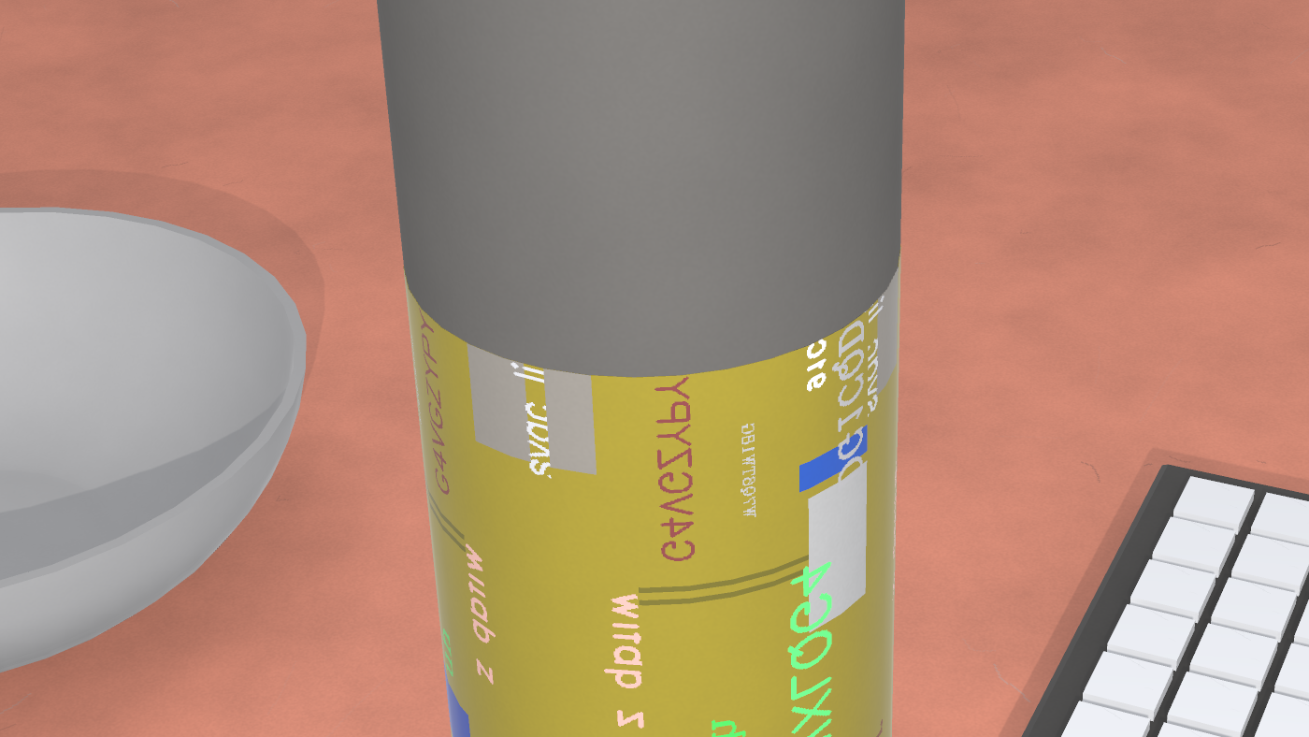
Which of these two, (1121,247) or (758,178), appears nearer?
(758,178)

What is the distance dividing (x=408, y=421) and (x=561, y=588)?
260 mm

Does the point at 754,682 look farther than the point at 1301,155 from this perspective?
No

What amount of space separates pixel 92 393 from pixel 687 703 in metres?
0.29

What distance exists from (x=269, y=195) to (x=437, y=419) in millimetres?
384

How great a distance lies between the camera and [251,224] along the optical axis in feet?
2.56

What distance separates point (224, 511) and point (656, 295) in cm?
20.5

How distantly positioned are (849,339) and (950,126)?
0.42 meters

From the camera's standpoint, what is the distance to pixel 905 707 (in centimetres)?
56.5

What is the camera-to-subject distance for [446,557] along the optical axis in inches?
17.59

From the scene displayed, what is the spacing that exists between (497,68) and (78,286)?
331mm

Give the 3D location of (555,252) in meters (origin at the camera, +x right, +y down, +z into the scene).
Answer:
(-0.016, -0.018, 0.389)

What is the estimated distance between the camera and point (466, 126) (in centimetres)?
38.6

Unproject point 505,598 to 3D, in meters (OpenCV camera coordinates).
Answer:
(-0.026, 0.041, 0.434)

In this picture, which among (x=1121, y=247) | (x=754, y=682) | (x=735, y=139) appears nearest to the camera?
(x=735, y=139)

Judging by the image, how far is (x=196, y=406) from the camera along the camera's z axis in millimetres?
653

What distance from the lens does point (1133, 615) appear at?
1.851 feet

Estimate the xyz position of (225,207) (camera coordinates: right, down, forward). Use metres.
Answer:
(-0.138, -0.052, 0.791)

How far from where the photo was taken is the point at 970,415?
67.0cm

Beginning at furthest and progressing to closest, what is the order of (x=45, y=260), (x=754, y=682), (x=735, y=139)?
(x=45, y=260) > (x=754, y=682) > (x=735, y=139)

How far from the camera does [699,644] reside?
427 millimetres

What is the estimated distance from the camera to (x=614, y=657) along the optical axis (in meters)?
0.43

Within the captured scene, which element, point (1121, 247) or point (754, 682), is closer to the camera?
point (754, 682)
